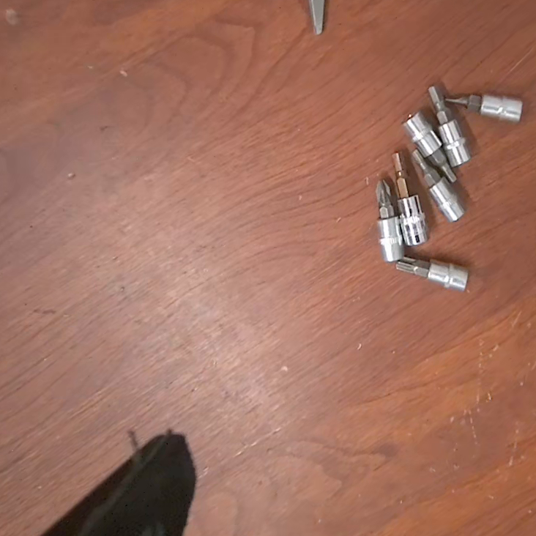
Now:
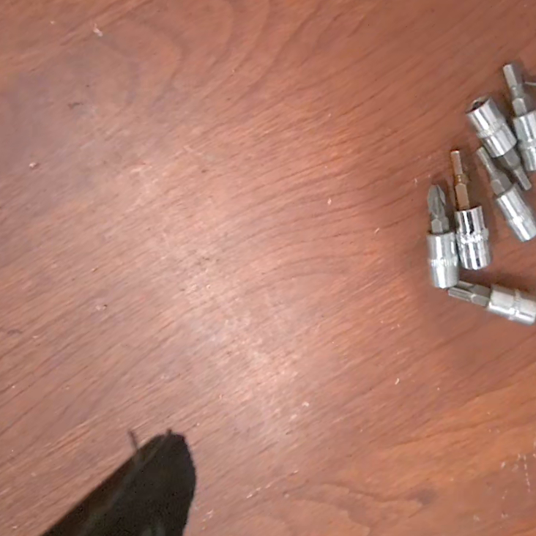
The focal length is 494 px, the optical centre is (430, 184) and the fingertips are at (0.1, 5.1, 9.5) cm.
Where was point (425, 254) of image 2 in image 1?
[376, 236]
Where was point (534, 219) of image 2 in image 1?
[461, 204]
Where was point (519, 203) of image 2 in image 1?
[447, 192]
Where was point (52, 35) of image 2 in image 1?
[89, 77]
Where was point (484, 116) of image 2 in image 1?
[415, 125]
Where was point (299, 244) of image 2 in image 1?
[277, 232]
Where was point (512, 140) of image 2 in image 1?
[438, 143]
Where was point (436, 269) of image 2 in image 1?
[385, 247]
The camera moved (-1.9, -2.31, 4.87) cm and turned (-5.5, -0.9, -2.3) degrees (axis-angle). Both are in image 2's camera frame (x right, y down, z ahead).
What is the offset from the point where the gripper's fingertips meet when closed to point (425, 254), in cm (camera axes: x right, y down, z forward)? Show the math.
Match in image 1: (376, 236)
Lens distortion: small
With the camera's turn undone = (376, 236) rotated by (5.5, 0.9, 2.3) degrees = (383, 186)
Shift in y = 186 - 254 = -68 px
Pixels from centre = 186 - 184 = 2 px
Depth = (focal length × move down - pixels from centre × move ahead) / shift = (494 × (-2.31) - 2 × 4.87) / (-68) = (-1141.14 - 9.74) / (-68) = -1150.88 / (-68) = 16.9 cm
Right of the camera ≈ -0.2 cm
Down from the camera ≈ 2.2 cm
From the fingertips = (right, down, depth) - fingertips = (-0.2, 2.2, 16.9) - (0.1, 5.1, 9.5) = (-0.3, -2.9, 7.4) cm
Is that point where the fingertips would close? no
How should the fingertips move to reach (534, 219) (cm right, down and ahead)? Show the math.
Match in image 1: (461, 204)
Lens distortion: small
With the camera's turn undone = (461, 204) rotated by (5.5, 0.9, 2.3) degrees = (469, 158)
Shift in x = 469 - 534 = -65 px
Pixels from centre = 469 - 430 = 39 px
Depth = (focal length × move right - pixels from centre × move ahead) / shift = (494 × (-1.9) - 39 × 4.87) / (-65) = (-938.6 - 189.93) / (-65) = -1128.53 / (-65) = 17.4 cm
Right of the camera = (x - centre x) × depth / focal length = (534 - 430) × 17.4 / 494 = 3.7 cm
Down from the camera = (y - centre y) × depth / focal length = (219 - 184) × 17.4 / 494 = 1.2 cm
From the fingertips = (right, down, depth) - fingertips = (3.7, 1.2, 17.4) - (0.1, 5.1, 9.5) = (3.6, -3.9, 7.9) cm
Is that point where the fingertips would close? no
